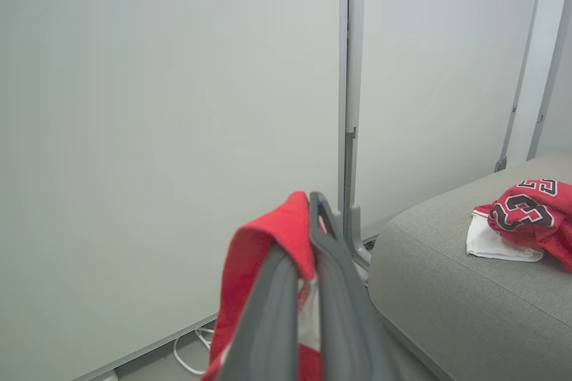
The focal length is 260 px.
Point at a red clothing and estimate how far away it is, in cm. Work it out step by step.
Position in the image: (543, 216)
Edge pixels: (538, 246), (570, 185)
Size in the image = √((570 - 538)² + (246 - 185)²) = 69 px
Physical size ≈ 10.3 cm
Depth = focal length · physical size / size in the image = 260 · 10.3 / 69 = 38.8 cm
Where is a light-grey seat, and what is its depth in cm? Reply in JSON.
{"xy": [498, 320], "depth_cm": 38.2}
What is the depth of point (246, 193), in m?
0.63
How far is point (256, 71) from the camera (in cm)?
55.6
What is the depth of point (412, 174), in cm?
100.4
